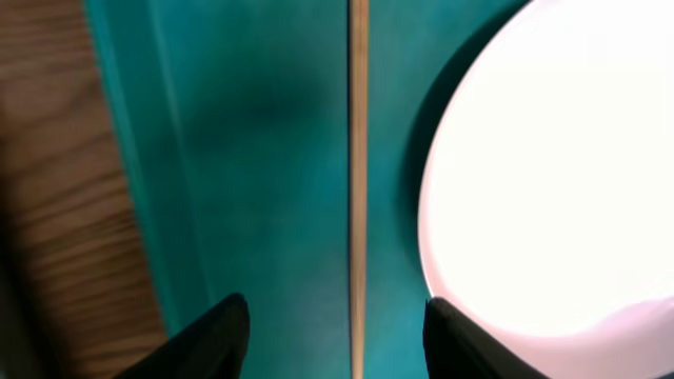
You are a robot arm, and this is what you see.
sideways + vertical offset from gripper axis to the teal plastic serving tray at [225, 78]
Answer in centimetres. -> 4.3 centimetres left; 5.3 centimetres up.
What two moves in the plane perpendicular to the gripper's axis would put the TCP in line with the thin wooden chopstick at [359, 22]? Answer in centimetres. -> 0.9 centimetres right; 7.2 centimetres up.
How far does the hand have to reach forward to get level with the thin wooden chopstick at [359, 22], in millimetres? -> 74 millimetres.
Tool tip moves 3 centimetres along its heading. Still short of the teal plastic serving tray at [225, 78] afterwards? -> Yep.
